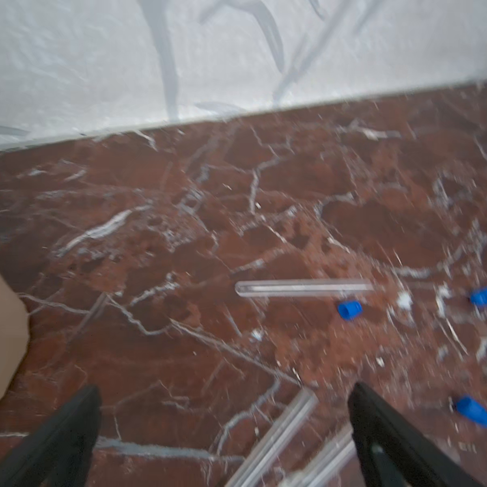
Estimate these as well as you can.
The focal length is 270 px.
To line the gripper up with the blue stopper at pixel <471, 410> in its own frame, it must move 0.145 m down.
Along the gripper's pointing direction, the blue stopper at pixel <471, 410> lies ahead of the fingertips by 0.090 m.
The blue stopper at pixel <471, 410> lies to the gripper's right.
